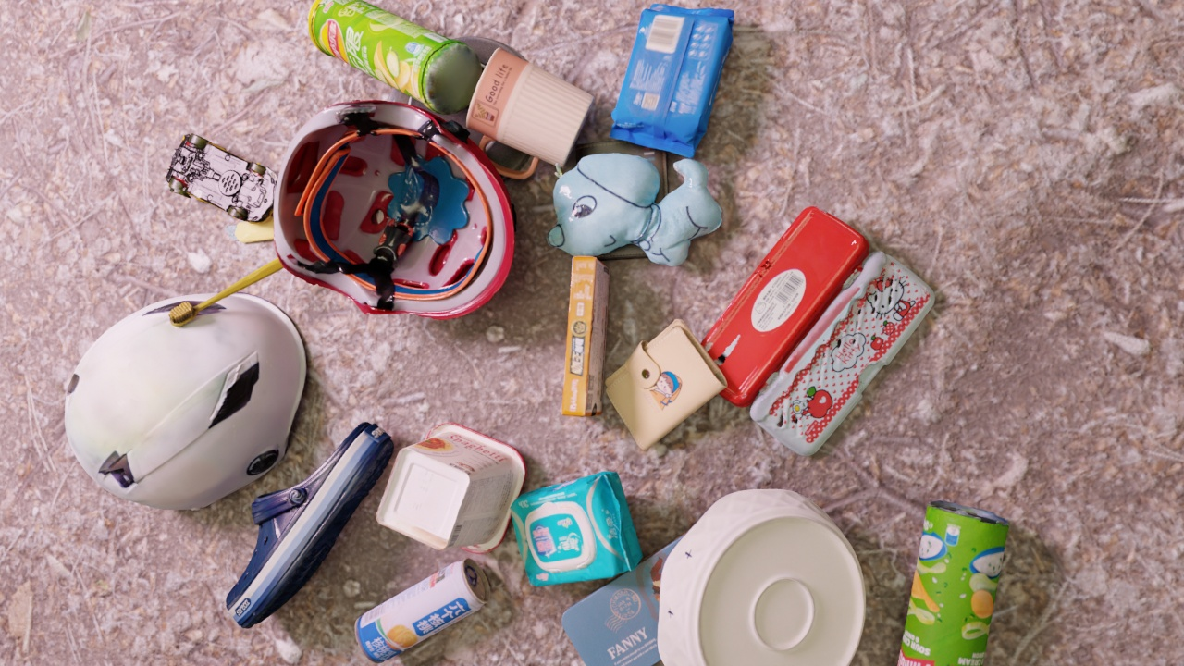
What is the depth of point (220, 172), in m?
0.940
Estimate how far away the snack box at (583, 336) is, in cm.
83.5
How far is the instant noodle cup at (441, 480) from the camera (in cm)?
83.2
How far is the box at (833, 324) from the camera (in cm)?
80.2
